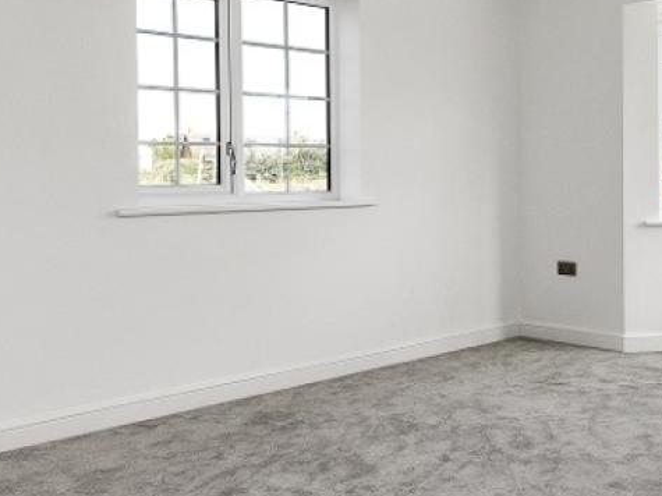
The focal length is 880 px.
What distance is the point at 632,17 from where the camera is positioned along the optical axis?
17.8 ft

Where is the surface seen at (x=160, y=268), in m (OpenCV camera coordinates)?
(-0.77, 0.08, 4.66)

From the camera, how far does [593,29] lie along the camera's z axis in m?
5.58

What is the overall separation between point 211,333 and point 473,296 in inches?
74.8

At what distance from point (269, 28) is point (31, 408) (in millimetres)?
2284

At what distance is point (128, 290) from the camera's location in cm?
457

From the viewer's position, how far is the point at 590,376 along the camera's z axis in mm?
4906

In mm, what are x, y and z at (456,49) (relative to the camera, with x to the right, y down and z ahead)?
(835, -1321, 5781)

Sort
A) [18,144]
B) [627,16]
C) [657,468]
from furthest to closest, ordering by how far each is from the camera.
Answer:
[627,16]
[18,144]
[657,468]

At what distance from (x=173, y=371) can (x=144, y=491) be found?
119 centimetres

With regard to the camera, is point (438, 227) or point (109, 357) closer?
point (109, 357)

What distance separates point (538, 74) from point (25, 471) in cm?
386

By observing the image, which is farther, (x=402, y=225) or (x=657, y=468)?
(x=402, y=225)

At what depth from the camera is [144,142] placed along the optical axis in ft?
15.6

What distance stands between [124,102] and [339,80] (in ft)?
4.64

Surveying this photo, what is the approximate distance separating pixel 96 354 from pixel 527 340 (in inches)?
112

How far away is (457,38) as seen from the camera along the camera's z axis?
578 centimetres

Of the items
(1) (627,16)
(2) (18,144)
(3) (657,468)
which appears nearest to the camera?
(3) (657,468)

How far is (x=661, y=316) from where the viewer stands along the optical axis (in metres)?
5.49

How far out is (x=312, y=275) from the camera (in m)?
5.21

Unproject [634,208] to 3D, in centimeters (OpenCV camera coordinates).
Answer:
(196, -25, 547)

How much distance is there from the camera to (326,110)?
18.0ft
